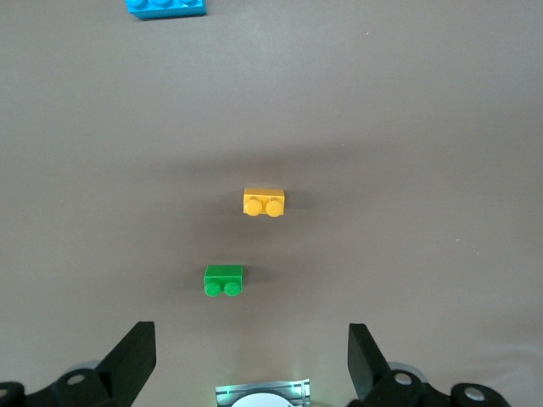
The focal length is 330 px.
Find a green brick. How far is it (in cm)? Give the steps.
Pixel: (225, 281)
Endpoints: (204, 281), (243, 281)
Size in the image = 243 - 204 = 39 px
Physical size ~ 6.5 cm
Distance from the camera = focal length * physical size / size in the image = 330 * 6.5 / 39 = 55.0 cm
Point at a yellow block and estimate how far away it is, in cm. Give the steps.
Pixel: (265, 203)
Endpoints: (242, 201), (284, 203)
Size in the image = sqrt((284 - 242)**2 + (203 - 201)**2) = 42 px
Physical size ~ 6.3 cm
Distance from the camera = focal length * physical size / size in the image = 330 * 6.3 / 42 = 49.5 cm
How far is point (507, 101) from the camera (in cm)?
51.1
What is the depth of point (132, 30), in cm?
45.1
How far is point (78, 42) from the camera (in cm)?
45.2
